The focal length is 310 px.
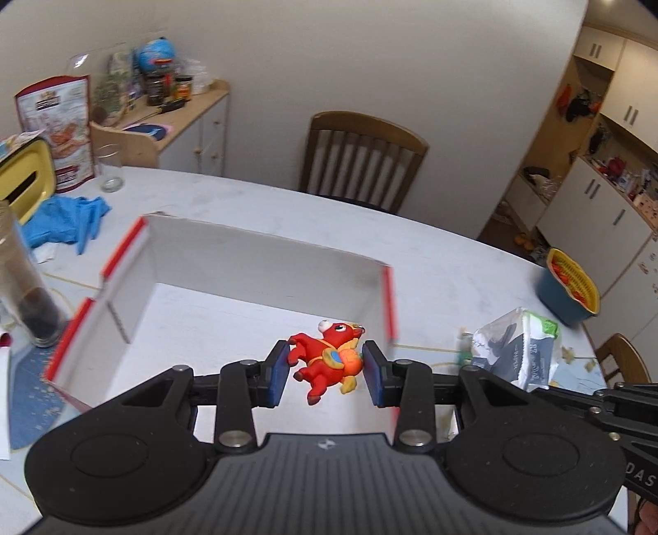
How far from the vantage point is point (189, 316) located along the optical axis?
345 millimetres

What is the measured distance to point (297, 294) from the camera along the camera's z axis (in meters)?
0.365

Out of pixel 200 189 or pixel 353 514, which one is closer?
pixel 353 514

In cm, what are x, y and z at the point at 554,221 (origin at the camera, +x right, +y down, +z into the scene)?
(193.0, -44.1, 204.0)

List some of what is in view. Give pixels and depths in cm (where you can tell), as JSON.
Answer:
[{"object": "white table", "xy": [432, 255], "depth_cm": 54.7}, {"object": "blue cloth", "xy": [61, 222]}, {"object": "wooden chair", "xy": [362, 160], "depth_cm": 115.1}, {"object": "yellow bin", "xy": [24, 181]}, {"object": "glass jar", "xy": [28, 288]}, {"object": "red cartoon-animal keychain", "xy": [316, 350], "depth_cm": 13.9}]

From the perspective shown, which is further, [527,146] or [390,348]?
[527,146]

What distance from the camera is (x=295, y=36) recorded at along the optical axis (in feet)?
2.706

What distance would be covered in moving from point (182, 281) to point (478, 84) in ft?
3.954

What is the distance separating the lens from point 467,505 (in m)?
0.039

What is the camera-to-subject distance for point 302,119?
1.064 meters

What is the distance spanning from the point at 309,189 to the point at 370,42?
0.630 meters

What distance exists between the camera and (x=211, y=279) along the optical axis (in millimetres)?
356

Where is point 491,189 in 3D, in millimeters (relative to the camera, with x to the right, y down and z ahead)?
(780, -395, 1261)

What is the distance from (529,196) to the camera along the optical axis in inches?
94.52

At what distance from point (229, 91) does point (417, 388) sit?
117.9 centimetres

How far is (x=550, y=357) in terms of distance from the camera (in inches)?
6.78

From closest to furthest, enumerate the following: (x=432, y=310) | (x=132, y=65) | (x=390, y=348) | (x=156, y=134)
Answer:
(x=390, y=348) < (x=432, y=310) < (x=156, y=134) < (x=132, y=65)

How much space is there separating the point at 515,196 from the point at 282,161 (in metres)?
2.546
